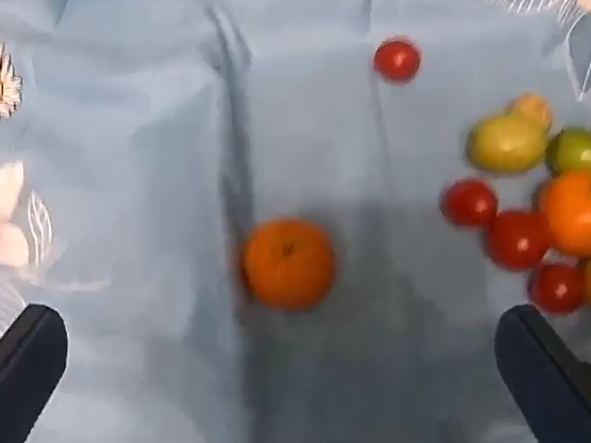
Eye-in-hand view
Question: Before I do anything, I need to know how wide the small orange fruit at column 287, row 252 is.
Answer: 41 mm

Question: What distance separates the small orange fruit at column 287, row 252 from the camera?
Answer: 217 mm

